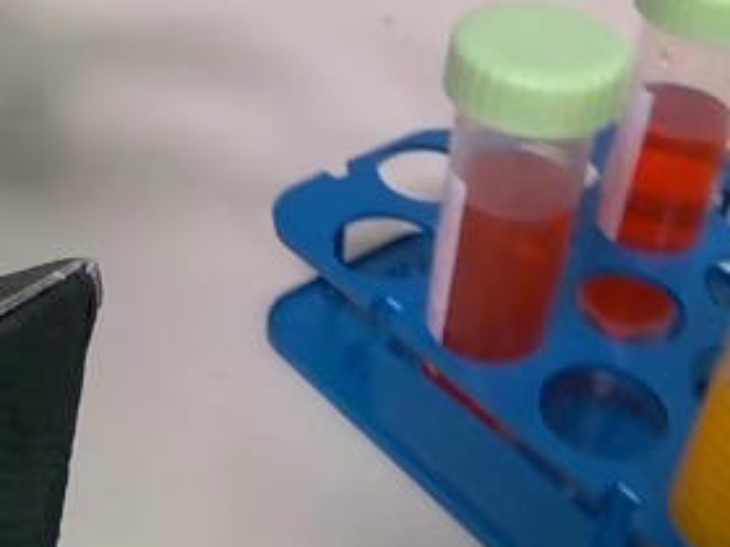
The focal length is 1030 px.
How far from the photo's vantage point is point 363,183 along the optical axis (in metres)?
0.280

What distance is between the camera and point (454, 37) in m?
0.195

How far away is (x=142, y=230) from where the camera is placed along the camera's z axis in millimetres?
324

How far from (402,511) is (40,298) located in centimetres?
17.9

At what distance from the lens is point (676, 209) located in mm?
255

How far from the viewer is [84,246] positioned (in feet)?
1.037

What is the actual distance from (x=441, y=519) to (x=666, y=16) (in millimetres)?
129

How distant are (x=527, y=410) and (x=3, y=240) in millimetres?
177

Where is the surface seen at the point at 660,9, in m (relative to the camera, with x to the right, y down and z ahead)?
(0.067, -0.060, 0.227)

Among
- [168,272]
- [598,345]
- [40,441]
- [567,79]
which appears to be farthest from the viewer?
[168,272]

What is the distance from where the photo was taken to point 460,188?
0.209 m

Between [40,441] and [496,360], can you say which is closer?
[40,441]

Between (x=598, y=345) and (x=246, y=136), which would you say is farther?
(x=246, y=136)

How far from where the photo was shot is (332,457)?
0.263 m

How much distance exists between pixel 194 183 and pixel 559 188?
0.172 meters

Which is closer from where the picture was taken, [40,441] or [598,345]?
[40,441]

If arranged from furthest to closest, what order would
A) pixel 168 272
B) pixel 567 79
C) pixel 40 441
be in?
pixel 168 272 > pixel 567 79 > pixel 40 441

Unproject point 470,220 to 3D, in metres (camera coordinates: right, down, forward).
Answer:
(0.022, -0.011, 0.210)

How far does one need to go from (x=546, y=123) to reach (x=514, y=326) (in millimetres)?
55

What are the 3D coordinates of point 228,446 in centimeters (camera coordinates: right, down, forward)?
(-3.5, 4.4, 26.4)

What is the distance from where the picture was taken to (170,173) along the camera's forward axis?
0.348 meters

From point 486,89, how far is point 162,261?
153 mm

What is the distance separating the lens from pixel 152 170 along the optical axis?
0.347 m
